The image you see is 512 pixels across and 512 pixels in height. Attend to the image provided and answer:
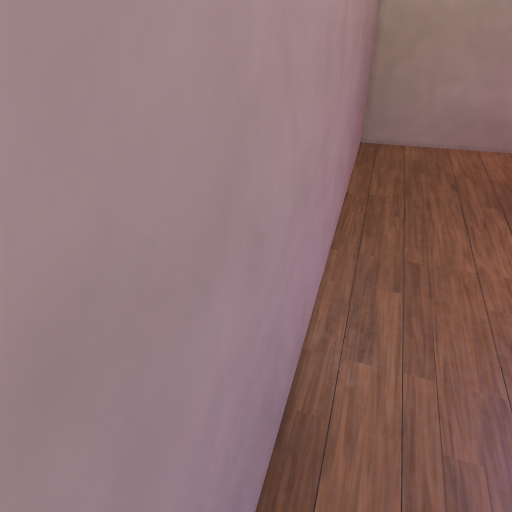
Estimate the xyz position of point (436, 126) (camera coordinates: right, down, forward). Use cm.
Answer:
(186.1, -133.5, 350.5)

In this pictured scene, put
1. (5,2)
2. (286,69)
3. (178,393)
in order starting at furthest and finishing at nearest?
(286,69), (178,393), (5,2)

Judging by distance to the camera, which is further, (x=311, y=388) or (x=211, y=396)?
(x=311, y=388)

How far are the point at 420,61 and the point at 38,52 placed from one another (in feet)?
12.74

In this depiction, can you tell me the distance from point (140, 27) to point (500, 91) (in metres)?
3.99

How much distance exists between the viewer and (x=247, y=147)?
51.0 centimetres

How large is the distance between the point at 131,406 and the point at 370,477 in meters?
1.24

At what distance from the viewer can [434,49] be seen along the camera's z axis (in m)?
3.14

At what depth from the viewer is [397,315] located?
1.82 metres

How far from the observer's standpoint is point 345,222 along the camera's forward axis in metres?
2.56

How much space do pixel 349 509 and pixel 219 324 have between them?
1.06 m

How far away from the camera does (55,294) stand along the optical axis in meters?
0.22

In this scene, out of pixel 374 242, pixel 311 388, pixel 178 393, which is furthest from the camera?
pixel 374 242

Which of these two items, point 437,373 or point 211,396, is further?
point 437,373

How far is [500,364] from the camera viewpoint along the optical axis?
1568 millimetres

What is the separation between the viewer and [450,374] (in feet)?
5.05

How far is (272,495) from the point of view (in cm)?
120.1

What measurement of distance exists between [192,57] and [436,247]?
91.59 inches

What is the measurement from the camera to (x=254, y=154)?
54.5cm

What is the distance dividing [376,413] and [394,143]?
10.376 ft

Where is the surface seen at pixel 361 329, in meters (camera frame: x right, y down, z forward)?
(0.547, 0.381, 1.761)

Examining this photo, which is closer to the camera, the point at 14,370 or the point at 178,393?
the point at 14,370

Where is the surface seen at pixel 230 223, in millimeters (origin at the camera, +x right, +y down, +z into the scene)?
(-37, -47, 497)
